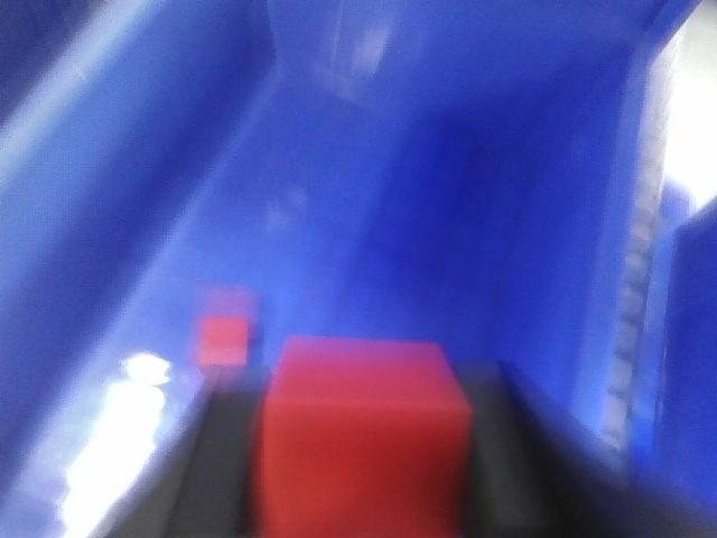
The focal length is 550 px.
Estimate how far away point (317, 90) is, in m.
0.55
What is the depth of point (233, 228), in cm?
47.4
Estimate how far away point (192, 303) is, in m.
0.44
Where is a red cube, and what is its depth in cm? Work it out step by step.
Position in the image: (366, 417)
Endpoints: (261, 436), (467, 445)
Size in the image = √((467 − 261)² + (445 − 436)²) = 206 px
True size ≈ 3.4 cm
Depth = focal length × true size ÷ size in the image = 550 × 3.4 ÷ 206 = 9.1 cm
